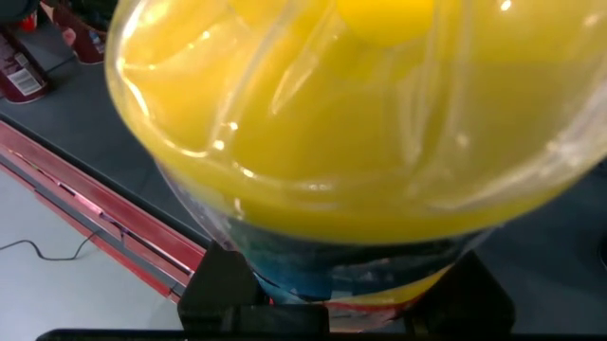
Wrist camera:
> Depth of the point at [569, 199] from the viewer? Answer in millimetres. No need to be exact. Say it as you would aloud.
three hundred forty millimetres
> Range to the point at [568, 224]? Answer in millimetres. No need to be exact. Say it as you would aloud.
three hundred twenty-one millimetres
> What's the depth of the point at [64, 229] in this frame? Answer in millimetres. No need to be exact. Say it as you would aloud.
one thousand three hundred seventy-eight millimetres
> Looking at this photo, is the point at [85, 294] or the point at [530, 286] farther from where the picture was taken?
the point at [85, 294]
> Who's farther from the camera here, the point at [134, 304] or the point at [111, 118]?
the point at [134, 304]
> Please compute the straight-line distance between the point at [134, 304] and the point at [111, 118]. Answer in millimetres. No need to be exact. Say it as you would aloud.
one thousand twelve millimetres
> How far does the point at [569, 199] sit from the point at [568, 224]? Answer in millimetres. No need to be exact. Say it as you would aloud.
thirty-five millimetres
